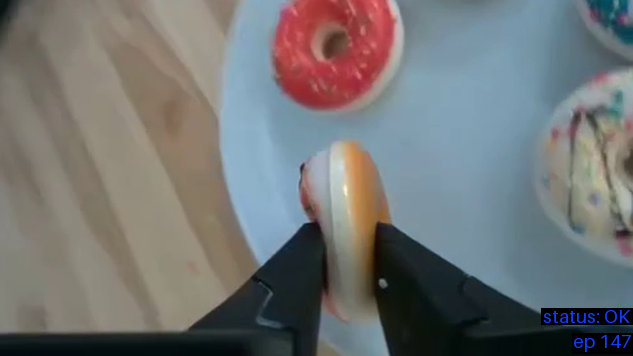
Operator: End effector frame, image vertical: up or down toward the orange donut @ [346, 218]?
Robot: up
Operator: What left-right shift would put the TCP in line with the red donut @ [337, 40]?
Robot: 0.3 cm to the left
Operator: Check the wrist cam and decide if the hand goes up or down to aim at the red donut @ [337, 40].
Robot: up
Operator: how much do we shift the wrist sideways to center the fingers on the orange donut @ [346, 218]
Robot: 0.3 cm to the left
